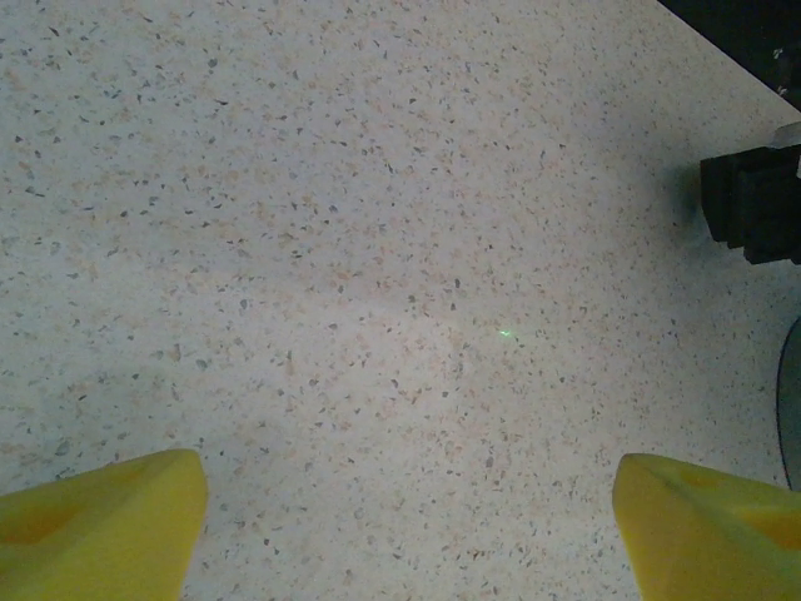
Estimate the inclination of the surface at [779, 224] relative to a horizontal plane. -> Approx. 58°.
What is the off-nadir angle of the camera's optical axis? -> Approx. 31°.
